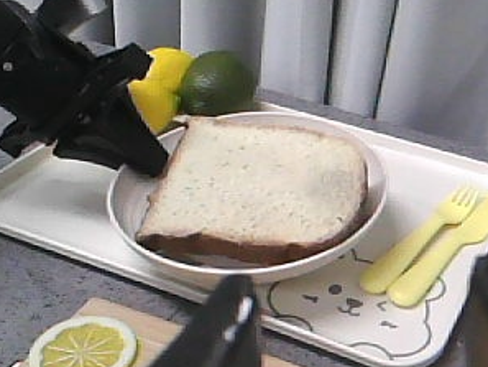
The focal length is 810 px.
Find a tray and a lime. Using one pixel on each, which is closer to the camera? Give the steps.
Tray: at (43, 201), depth ≈ 61.9 cm
Lime: at (219, 86), depth ≈ 70.7 cm
Comparison: 61.9 < 70.7
Closer to the camera: tray
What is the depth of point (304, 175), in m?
0.579
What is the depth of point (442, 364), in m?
0.509
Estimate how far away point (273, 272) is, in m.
0.508
